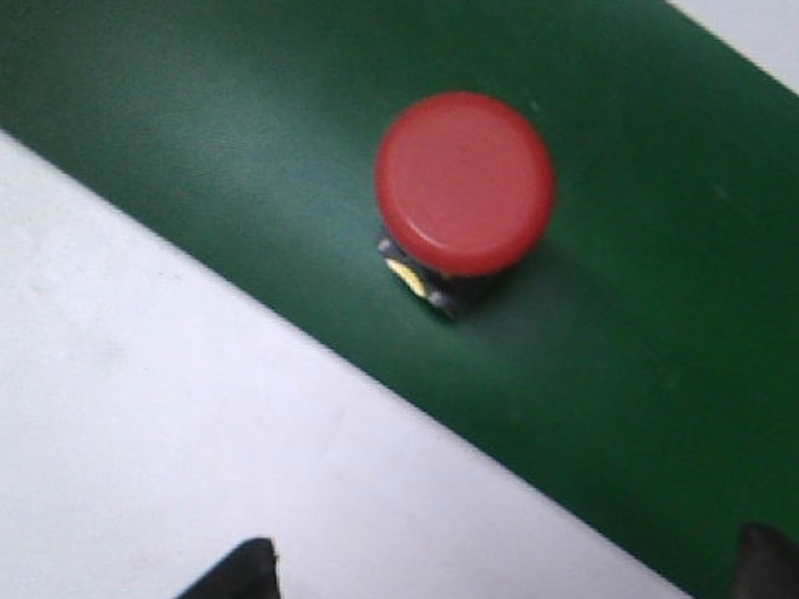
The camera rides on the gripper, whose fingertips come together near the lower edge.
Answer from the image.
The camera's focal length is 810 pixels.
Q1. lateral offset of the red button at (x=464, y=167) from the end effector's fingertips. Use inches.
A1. 0.5 inches left

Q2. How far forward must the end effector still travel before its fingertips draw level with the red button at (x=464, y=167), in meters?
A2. 0.104 meters

